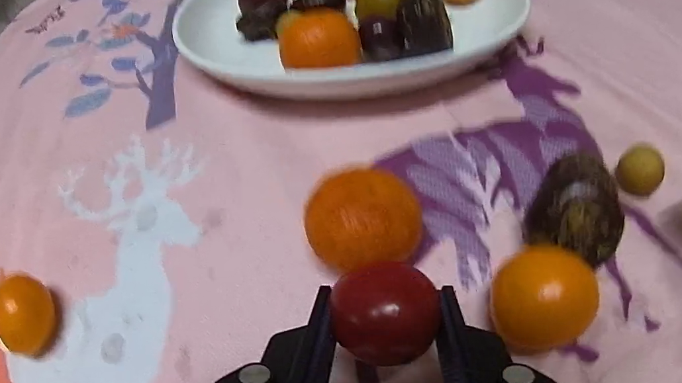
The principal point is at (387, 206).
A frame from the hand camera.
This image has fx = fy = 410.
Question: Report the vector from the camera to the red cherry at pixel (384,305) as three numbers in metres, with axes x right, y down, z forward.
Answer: 0.000, 0.028, 0.106

